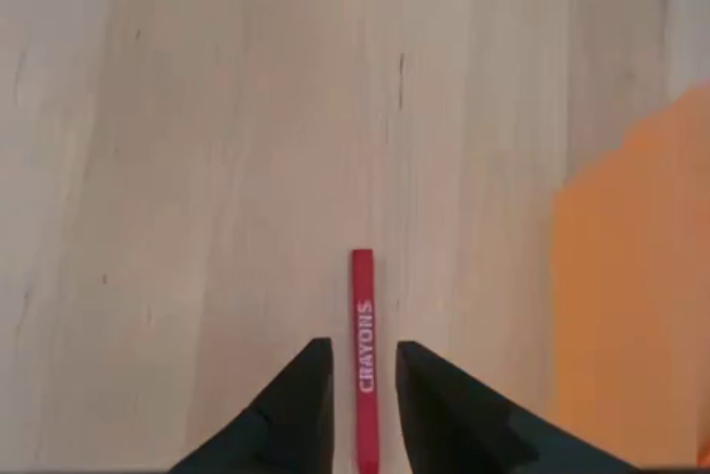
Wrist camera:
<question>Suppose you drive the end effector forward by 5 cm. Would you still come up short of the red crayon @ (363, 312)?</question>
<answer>Yes</answer>
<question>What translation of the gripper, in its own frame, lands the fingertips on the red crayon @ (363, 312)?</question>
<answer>Right 0.3 cm, down 2.2 cm and forward 7.5 cm</answer>
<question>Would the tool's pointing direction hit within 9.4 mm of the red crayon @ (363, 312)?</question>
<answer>No</answer>
